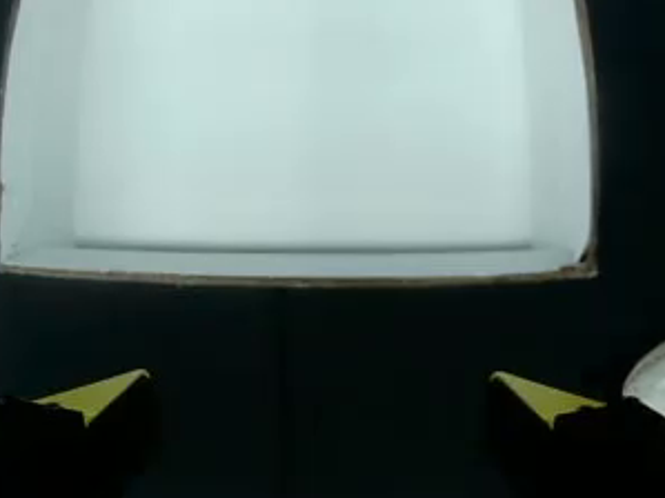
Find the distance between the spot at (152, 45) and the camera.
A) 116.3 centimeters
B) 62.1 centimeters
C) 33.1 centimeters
C) 33.1 centimeters
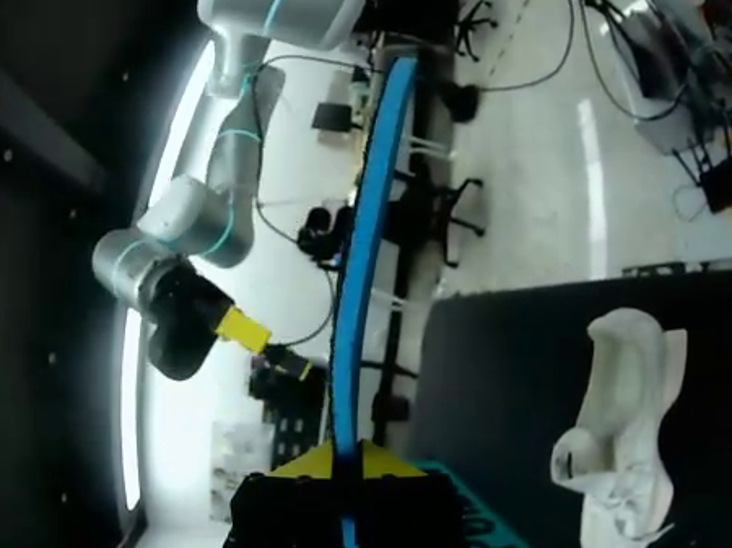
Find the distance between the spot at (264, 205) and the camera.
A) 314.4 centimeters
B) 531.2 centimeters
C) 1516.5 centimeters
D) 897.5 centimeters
A) 314.4 centimeters
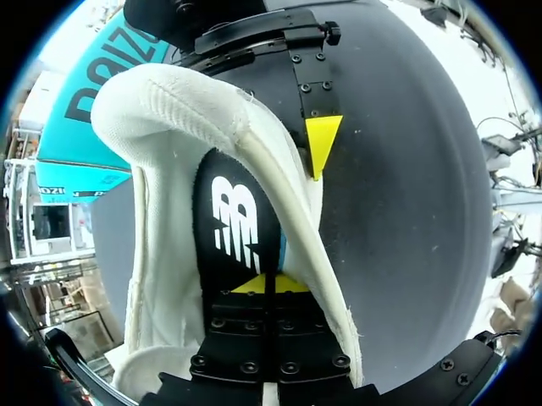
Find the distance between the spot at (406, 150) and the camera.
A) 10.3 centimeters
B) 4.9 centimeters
A) 10.3 centimeters
